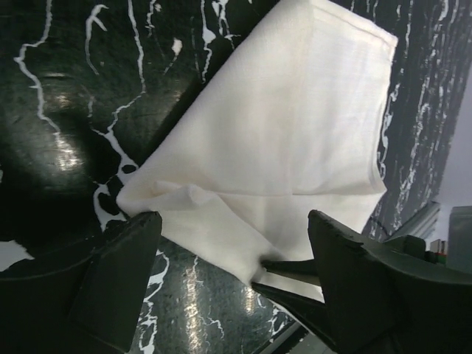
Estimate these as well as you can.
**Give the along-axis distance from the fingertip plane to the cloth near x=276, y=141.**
Looks like 2.8 inches.

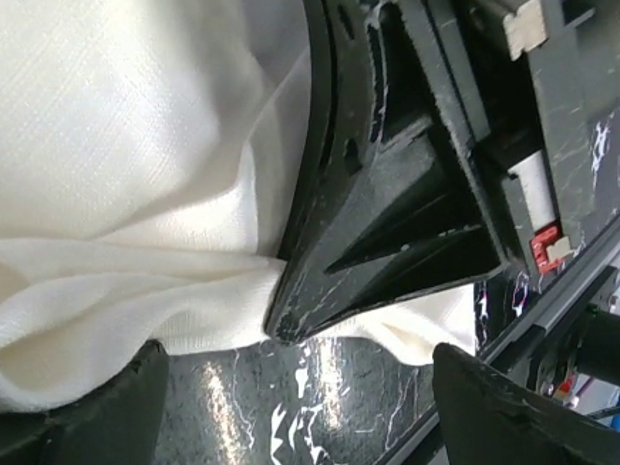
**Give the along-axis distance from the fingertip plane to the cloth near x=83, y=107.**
Looks like 1.3 inches.

